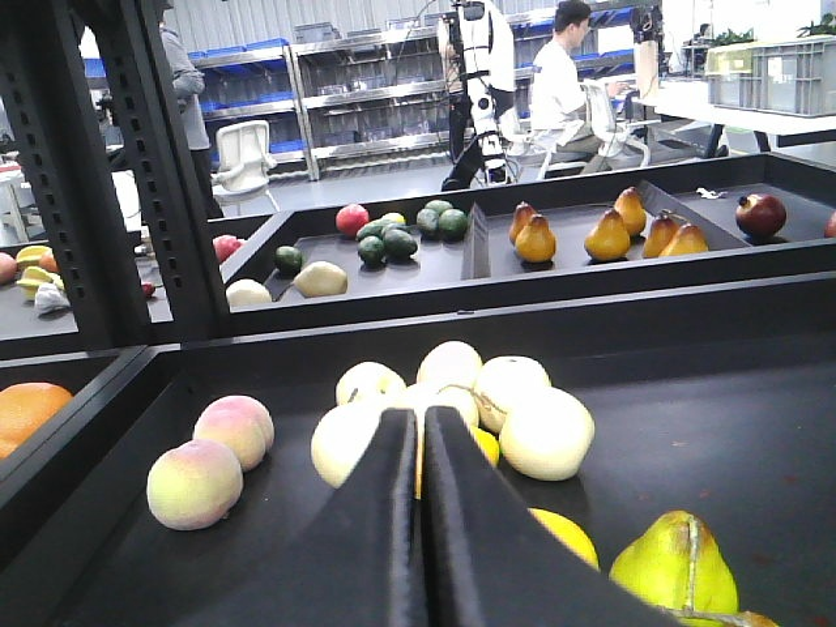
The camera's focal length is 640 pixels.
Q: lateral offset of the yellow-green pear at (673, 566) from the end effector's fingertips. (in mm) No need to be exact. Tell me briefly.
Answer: It's 154mm right.
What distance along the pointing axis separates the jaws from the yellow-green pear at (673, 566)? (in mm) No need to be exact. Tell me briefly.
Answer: 197mm.
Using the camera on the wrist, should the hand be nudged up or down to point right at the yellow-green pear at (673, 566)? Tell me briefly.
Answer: Down, toward the yellow-green pear at (673, 566).
